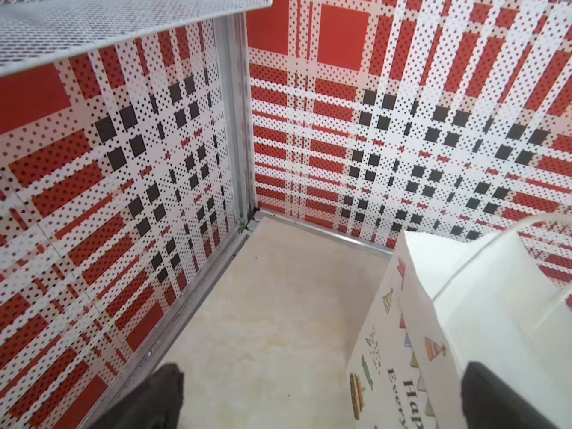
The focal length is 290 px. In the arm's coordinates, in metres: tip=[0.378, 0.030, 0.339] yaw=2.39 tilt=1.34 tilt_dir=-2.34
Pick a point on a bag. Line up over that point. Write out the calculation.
Bag: at (410, 400)
Going straight down, the gripper lands: below the picture
Gap right in the picture: about 0.088 m
Gap up in the picture: about 0.048 m
Picture right, in the arm's axes = (cos(yaw), sin(yaw)) = (cos(2.39), sin(2.39)) = (-0.731, 0.683)
Picture up, in the arm's axes = (-sin(yaw), cos(yaw)) = (-0.683, -0.731)
Move = gap right * picture right + gap up * picture up = 0.088 * (-0.731, 0.683) + 0.048 * (-0.683, -0.731) = (-0.097, 0.025) m
Target = tip + move = (0.378, 0.030) + (-0.097, 0.025) = (0.281, 0.055) m
Distance to move = sqrt((-0.097)^2 + 0.025^2) = 0.100 m
Lined up already (within 0.02 m)? 0.100 >= 0.02, so no
